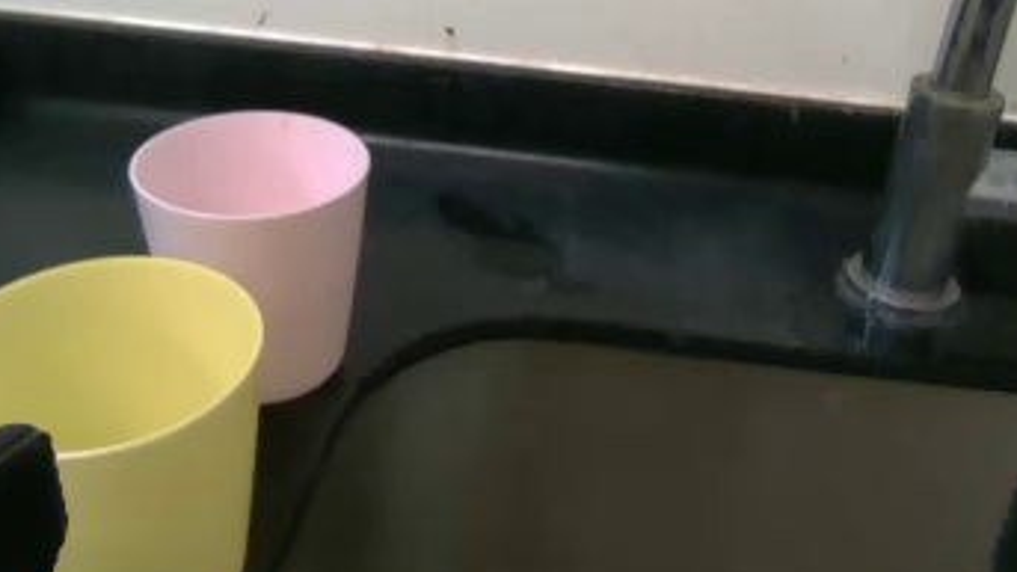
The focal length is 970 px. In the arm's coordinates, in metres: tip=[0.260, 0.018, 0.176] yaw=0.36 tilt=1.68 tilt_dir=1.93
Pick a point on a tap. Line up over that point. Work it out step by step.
Tap: at (979, 63)
Going straight down, the gripper lands: below the image
Gap right in the image ≈ 0.161 m
Gap up in the image ≈ 0.295 m
Image right, in the arm's axes = (cos(yaw), sin(yaw)) = (cos(0.36), sin(0.36)) = (0.936, 0.352)
Image up, in the arm's axes = (-sin(yaw), cos(yaw)) = (-0.352, 0.936)
Move = gap right × image right + gap up × image up = 0.161 × (0.936, 0.352) + 0.295 × (-0.352, 0.936) = (0.047, 0.333) m
Target = tip + move = (0.260, 0.018) + (0.047, 0.333) = (0.307, 0.351) m
Length of the move = √(0.047² + 0.333²) = 0.336 m
Already lined up (within 0.02 m)? 0.336 ≥ 0.02, so no
